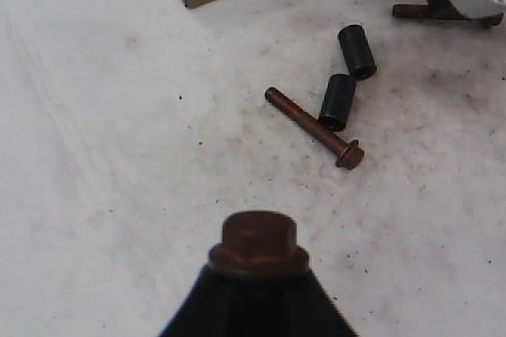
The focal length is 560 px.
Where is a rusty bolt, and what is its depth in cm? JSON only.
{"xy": [258, 247], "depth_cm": 10.4}
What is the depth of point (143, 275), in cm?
30.5
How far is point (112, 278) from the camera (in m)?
0.303
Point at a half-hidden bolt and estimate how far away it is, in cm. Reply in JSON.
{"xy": [350, 155], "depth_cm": 33.1}
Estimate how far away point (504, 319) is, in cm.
30.6
